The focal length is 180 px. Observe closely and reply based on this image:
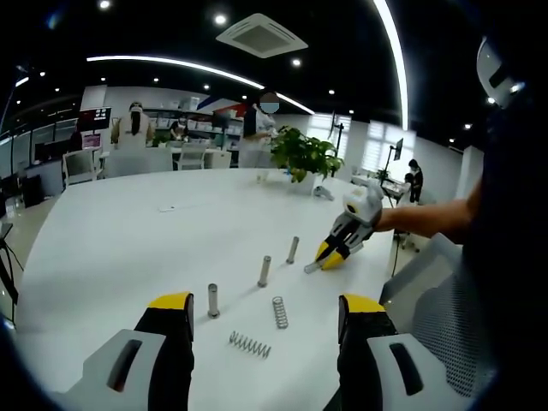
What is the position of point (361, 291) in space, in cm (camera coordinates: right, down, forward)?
(17.9, 15.4, 29.5)

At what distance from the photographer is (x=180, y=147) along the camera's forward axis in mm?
2875

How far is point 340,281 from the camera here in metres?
0.323

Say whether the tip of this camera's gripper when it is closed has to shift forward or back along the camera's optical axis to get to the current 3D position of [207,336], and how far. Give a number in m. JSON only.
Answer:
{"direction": "forward", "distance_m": 0.060}

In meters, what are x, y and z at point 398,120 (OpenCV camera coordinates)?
(3.521, -2.524, 3.532)

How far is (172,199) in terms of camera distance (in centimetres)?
58.1

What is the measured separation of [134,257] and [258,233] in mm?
303

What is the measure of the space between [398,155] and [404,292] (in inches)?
108.93

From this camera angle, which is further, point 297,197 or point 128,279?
point 297,197

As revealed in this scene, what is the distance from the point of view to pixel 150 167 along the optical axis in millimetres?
991

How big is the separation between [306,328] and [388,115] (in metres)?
5.419

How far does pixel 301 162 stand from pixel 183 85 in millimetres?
5399

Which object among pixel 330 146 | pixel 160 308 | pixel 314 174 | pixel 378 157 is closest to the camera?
pixel 160 308

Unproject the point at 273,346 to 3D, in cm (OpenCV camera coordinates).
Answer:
(0.4, 16.7, 18.0)

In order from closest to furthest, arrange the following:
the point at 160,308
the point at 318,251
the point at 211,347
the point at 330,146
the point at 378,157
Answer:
the point at 160,308, the point at 211,347, the point at 318,251, the point at 330,146, the point at 378,157

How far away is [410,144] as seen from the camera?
11.580ft

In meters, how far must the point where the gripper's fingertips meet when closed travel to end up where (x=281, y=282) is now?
0.198

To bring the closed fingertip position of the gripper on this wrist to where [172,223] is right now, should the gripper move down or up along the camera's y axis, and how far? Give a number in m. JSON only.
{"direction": "up", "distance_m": 0.029}

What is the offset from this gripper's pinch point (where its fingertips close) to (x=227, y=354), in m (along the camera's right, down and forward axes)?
(-0.053, 0.107, 0.043)

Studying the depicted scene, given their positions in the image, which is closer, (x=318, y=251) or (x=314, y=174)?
(x=318, y=251)

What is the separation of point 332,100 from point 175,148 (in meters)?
4.182

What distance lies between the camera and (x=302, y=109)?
204.66 inches

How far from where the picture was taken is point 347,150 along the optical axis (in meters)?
4.773

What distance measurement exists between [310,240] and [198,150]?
2950 mm

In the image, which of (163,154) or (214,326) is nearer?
(214,326)

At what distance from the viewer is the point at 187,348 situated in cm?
6.3

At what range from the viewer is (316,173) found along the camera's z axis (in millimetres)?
917
